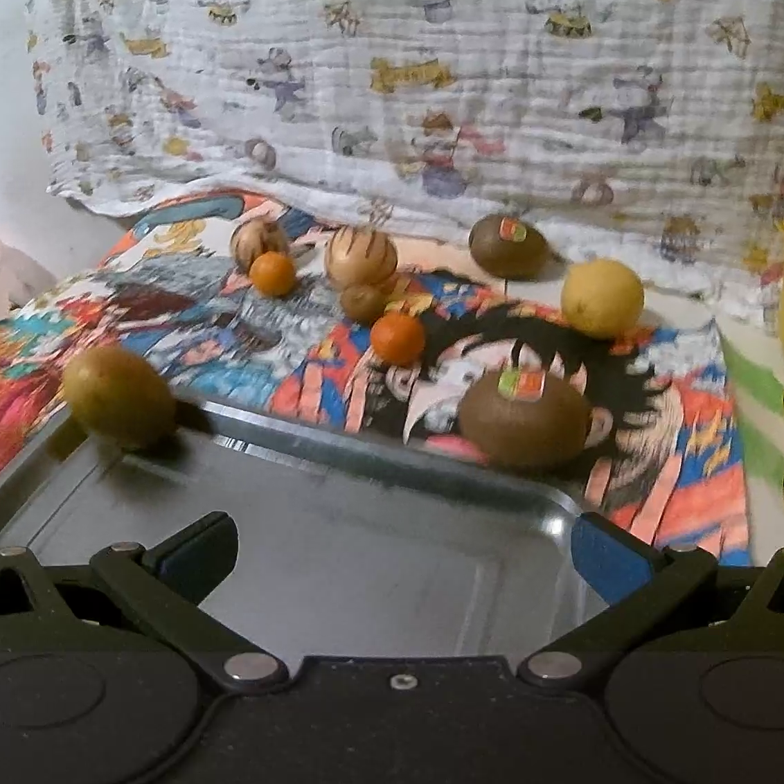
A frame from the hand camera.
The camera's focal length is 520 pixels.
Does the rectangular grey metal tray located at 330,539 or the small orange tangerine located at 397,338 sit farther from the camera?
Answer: small orange tangerine
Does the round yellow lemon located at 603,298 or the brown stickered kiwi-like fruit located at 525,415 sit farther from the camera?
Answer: round yellow lemon
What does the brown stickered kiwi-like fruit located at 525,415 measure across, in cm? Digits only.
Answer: 6.4
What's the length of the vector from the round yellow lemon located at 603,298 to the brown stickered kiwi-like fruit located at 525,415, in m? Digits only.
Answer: 0.137
